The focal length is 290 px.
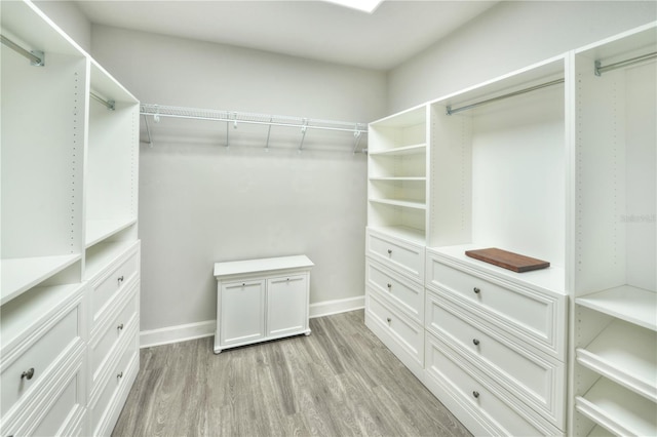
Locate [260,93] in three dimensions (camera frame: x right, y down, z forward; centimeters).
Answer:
(-63, -116, 269)

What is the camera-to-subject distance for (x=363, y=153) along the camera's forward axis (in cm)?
314

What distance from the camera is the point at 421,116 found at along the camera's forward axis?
92.8 inches

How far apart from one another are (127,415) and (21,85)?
1794 mm

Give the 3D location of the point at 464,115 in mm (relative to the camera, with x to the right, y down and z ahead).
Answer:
(994, -754, 2115)

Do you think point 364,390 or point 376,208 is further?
point 376,208

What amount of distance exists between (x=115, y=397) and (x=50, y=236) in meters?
1.03

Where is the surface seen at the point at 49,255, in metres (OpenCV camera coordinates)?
(-1.17, 0.16, 1.22)

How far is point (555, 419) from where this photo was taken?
124 centimetres

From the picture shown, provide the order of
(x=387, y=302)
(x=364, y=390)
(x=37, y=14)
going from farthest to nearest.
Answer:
(x=387, y=302)
(x=364, y=390)
(x=37, y=14)

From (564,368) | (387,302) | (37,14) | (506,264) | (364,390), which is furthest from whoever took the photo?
(387,302)

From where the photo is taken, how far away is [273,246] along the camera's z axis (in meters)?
2.83

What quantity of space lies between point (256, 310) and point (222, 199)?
1.03 metres

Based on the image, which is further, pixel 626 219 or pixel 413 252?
pixel 413 252

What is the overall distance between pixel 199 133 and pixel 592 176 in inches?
104

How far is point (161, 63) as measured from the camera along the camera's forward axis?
241 cm

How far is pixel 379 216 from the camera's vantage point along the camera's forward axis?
2.88 m

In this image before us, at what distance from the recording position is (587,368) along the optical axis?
1220 mm

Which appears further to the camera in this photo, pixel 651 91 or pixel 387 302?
pixel 387 302

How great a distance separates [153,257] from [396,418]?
2.21 m

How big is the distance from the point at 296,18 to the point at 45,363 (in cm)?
243

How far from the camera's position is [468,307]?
5.45ft

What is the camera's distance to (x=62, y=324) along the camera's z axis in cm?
111
